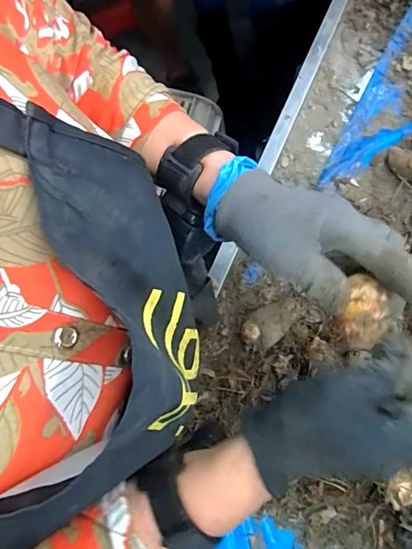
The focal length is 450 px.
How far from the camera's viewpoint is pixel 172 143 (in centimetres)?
33.2

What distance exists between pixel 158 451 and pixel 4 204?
0.600 ft

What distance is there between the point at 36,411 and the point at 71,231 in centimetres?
8.6

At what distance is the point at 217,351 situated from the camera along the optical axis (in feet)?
1.590

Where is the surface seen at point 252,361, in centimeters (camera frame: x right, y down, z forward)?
(5.2, 9.2, 47.7)

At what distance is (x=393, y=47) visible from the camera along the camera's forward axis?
56.4 cm

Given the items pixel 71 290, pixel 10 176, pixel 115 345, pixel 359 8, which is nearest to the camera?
pixel 10 176

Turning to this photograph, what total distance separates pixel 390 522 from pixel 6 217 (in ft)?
1.459

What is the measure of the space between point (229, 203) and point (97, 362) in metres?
0.132

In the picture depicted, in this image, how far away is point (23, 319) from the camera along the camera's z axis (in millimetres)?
213

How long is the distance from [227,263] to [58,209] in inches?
11.64

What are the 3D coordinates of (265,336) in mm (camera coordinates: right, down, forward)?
(64, 63, 455)

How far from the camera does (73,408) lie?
235 mm

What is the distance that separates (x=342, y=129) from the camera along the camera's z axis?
21.47 inches

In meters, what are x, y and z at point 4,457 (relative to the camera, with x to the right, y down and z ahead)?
(-0.086, 0.080, 0.208)

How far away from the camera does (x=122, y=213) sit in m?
0.254

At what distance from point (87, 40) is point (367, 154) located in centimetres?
34.4

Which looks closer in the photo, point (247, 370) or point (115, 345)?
point (115, 345)

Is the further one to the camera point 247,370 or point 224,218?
point 247,370

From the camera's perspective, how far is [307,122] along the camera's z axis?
0.552 m

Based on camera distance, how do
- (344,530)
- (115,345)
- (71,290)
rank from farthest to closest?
(344,530)
(115,345)
(71,290)

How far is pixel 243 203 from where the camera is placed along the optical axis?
0.296 meters

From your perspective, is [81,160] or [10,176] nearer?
[10,176]
